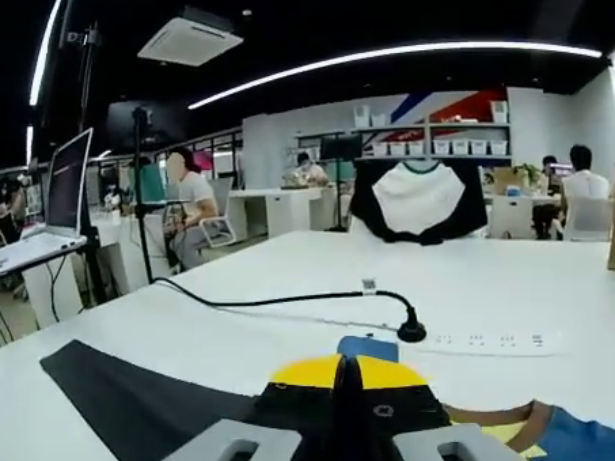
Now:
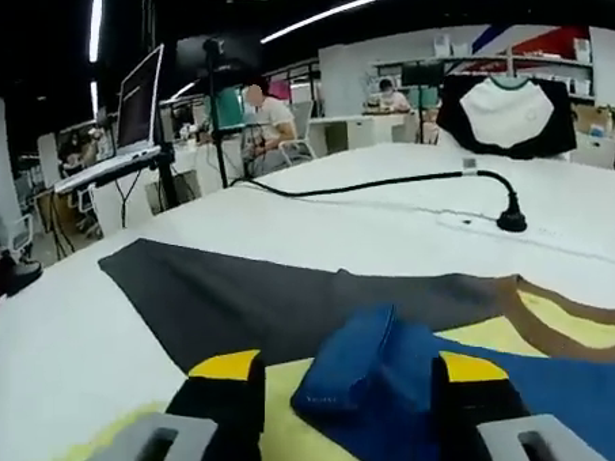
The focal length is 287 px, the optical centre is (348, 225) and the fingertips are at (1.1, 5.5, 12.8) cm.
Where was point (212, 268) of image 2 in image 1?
[147, 385]
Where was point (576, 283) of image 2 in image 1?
[469, 388]
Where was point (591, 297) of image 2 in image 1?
[481, 399]
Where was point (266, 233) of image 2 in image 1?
[191, 348]
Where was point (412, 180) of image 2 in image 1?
[317, 297]
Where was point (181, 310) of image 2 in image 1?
[124, 424]
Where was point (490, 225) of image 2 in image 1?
[392, 335]
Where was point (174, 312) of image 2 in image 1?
[118, 424]
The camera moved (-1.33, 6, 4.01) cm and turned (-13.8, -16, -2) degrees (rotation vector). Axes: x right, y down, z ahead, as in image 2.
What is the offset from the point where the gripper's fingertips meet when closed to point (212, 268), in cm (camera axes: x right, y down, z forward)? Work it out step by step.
Same point in image 1: (147, 385)
Lens distortion: too large to triangulate
Depth by eye ≈ 26.4 cm
Right of the camera ≈ -13.8 cm
Down from the camera ≈ 4.3 cm
Offset = (right, down, depth) - fingertips = (-13.8, 4.3, 26.4) - (1.1, 5.5, 12.8) = (-14.9, -1.2, 13.6) cm
Between the fingers? no
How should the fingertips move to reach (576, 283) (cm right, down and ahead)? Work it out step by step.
Same point in image 1: (469, 388)
Lens distortion: too large to triangulate
Depth by eye ≈ 18.4 cm
Right of the camera ≈ 19.4 cm
Down from the camera ≈ 4.9 cm
Offset = (right, down, depth) - fingertips = (19.4, 4.9, 18.4) - (1.1, 5.5, 12.8) = (18.3, -0.6, 5.6) cm
Between the fingers? no
